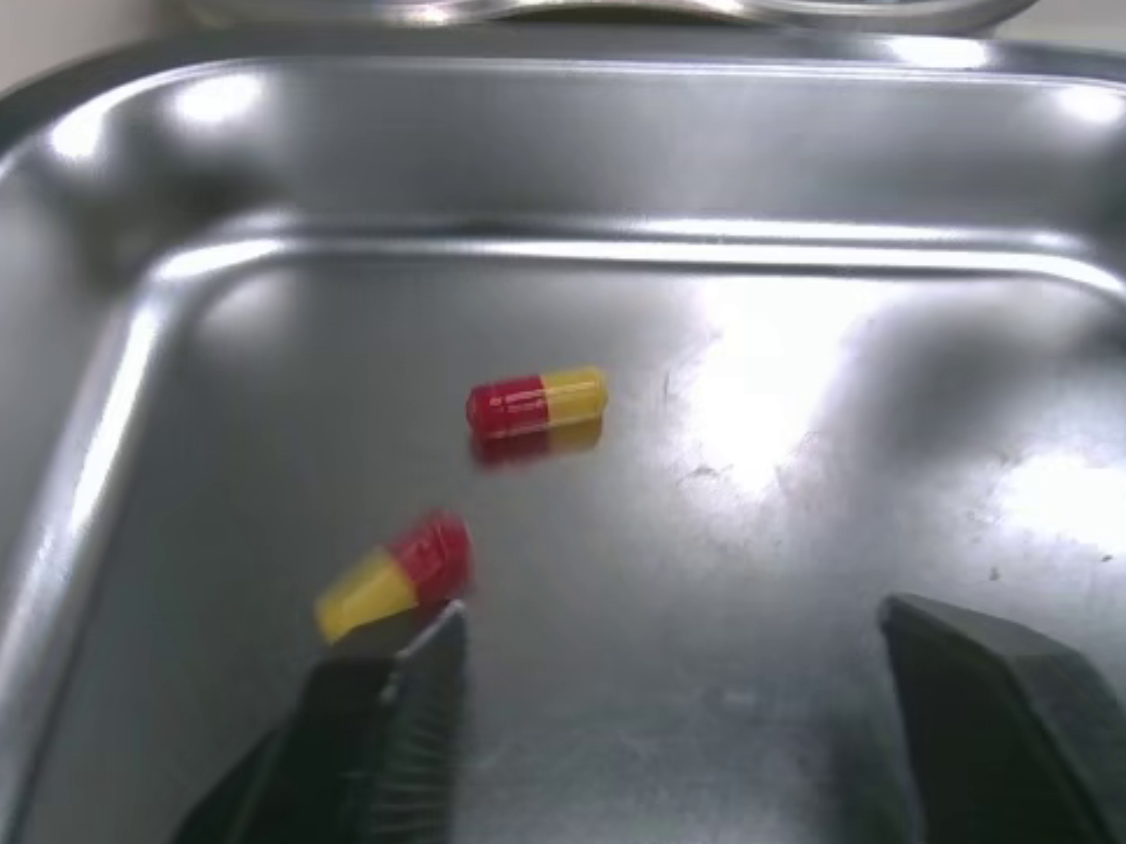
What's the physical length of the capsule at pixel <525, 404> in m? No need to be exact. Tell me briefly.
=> Maybe 0.02 m.
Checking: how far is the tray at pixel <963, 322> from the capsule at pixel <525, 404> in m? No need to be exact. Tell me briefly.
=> roughly 0.07 m
